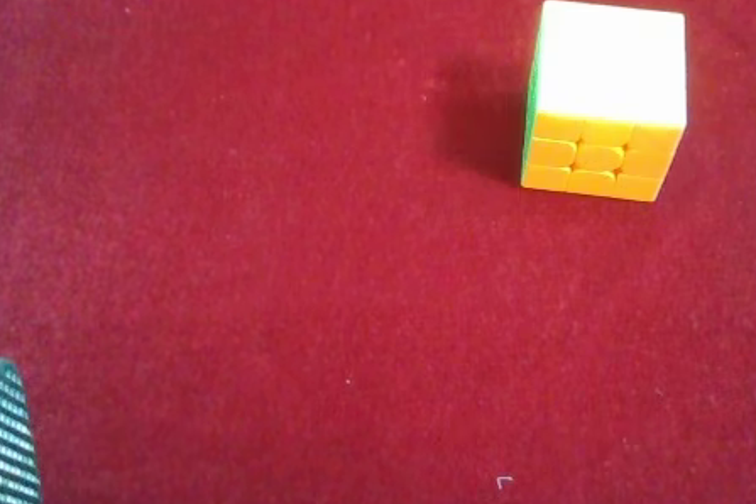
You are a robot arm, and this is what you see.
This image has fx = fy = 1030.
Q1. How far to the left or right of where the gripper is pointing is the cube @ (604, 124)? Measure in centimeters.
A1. The left/right displacement of the cube @ (604, 124) relative to the tool tip is 6.5 cm to the right.

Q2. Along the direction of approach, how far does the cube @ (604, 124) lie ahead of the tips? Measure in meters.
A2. Looking down the gripper's axis, the fingertips are behind the cube @ (604, 124) by 0.260 m.

